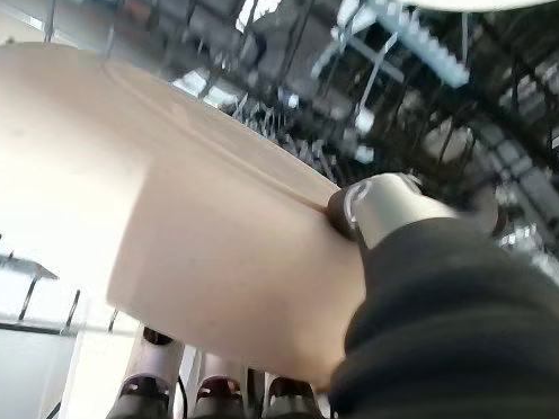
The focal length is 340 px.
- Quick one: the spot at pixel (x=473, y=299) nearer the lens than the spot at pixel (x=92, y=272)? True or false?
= True
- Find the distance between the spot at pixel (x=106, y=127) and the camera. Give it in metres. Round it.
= 0.08
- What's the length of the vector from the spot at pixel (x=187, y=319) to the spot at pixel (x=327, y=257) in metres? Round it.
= 0.04
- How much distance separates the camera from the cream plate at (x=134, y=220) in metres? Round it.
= 0.08
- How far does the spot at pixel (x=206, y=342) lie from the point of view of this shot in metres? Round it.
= 0.09
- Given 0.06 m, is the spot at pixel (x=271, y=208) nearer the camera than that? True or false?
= False
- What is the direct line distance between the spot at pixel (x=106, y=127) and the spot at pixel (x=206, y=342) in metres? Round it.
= 0.06
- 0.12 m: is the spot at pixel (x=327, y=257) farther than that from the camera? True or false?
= False
